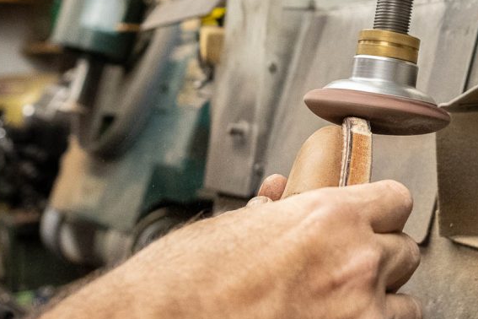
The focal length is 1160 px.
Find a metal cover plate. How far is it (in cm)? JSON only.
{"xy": [185, 9], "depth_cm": 118.6}
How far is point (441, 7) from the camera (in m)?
0.932
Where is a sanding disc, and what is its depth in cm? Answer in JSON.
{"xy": [378, 112], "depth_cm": 68.4}
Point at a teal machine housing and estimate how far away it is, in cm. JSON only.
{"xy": [126, 119], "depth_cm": 143.4}
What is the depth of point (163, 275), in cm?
62.4
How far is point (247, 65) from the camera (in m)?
1.095
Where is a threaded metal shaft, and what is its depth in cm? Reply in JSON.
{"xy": [395, 1], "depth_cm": 72.2}
